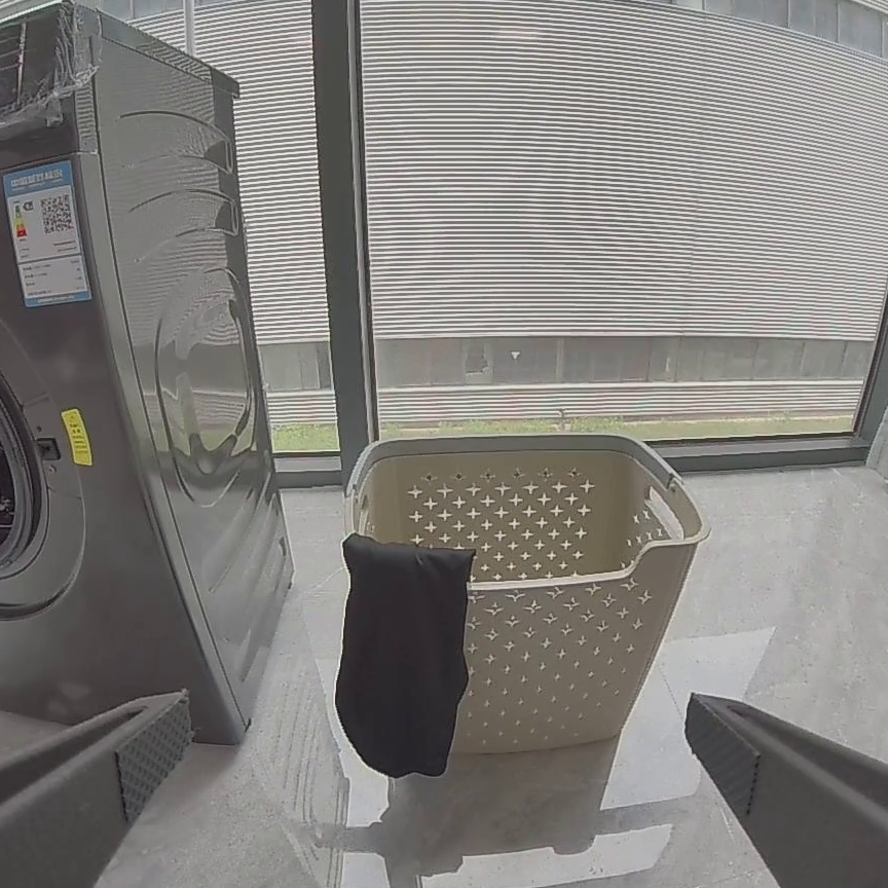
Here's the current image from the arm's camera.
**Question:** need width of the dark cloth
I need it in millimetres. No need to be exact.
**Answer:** 119

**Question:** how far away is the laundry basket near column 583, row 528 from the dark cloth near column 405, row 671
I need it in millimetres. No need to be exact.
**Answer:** 377

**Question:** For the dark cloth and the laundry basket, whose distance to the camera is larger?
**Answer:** laundry basket

